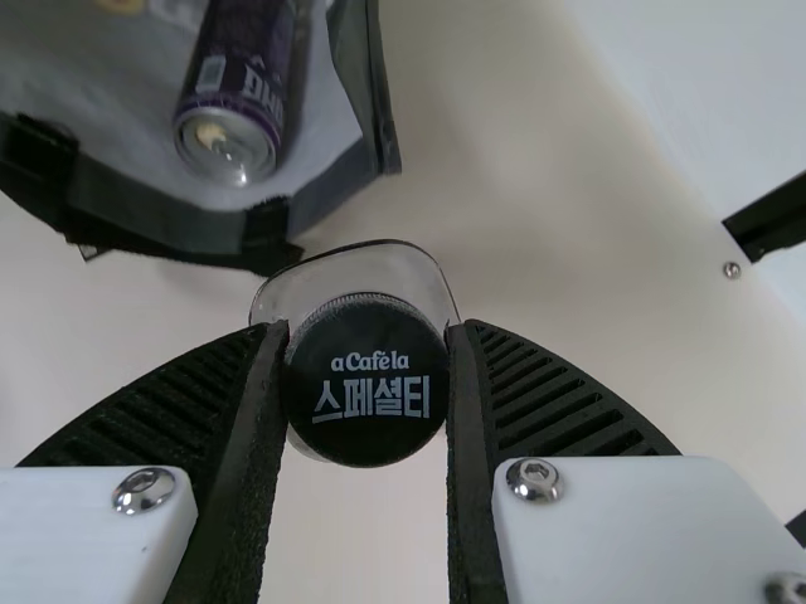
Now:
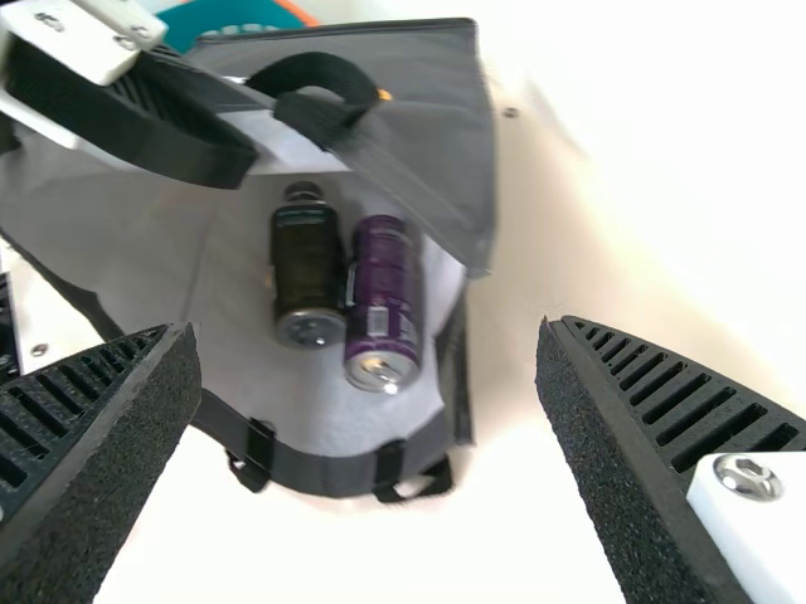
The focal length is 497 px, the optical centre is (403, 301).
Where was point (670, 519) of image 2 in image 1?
on the gripper
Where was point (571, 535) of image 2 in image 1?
hidden
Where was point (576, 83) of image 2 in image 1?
out of view
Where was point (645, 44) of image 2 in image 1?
out of view
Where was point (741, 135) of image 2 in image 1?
out of view
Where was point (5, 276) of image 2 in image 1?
out of view
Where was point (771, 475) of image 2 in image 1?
on the gripper
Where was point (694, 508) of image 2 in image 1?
on the gripper
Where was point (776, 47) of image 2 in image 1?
out of view
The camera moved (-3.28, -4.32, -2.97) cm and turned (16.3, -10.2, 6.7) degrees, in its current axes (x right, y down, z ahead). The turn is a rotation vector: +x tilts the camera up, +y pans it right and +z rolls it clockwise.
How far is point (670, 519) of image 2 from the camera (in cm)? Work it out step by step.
In image 1: it moves with the camera, so can't triangulate
Estimated depth ~ 6.0 cm
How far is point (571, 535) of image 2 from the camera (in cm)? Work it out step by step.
In image 1: hidden, so can't triangulate
Estimated depth ~ 34.0 cm
